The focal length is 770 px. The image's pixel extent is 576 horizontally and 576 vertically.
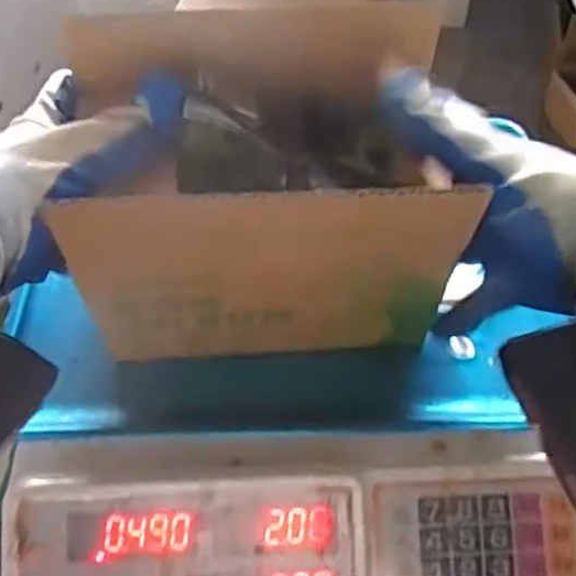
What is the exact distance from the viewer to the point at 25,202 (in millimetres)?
318

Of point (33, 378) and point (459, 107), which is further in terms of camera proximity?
point (459, 107)

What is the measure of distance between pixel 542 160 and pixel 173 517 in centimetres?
27.0

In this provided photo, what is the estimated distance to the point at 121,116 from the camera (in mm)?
336

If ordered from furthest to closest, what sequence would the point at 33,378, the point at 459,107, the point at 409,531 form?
the point at 409,531, the point at 459,107, the point at 33,378

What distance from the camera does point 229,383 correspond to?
473mm

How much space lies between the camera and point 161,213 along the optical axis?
0.309 metres

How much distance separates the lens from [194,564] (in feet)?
1.407

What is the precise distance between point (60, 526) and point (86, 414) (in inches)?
2.37

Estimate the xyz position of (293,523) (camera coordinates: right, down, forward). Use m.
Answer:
(0.003, 0.128, 0.433)

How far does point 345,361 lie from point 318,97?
16.3 cm

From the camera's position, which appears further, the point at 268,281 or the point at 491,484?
the point at 491,484

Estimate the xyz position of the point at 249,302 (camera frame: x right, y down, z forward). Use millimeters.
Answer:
(-19, 6, 371)

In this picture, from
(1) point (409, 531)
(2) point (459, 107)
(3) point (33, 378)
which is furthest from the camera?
(1) point (409, 531)

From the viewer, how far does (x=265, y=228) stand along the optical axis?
309 mm

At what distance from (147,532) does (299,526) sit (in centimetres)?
8.3

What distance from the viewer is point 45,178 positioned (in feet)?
1.046

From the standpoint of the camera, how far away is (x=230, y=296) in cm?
36.4

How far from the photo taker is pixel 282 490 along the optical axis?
427 millimetres

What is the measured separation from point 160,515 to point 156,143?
0.209 metres

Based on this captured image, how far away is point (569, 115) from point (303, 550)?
2.845 feet

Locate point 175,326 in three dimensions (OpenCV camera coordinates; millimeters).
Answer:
(-58, 19, 400)

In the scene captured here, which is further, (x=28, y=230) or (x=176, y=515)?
(x=176, y=515)
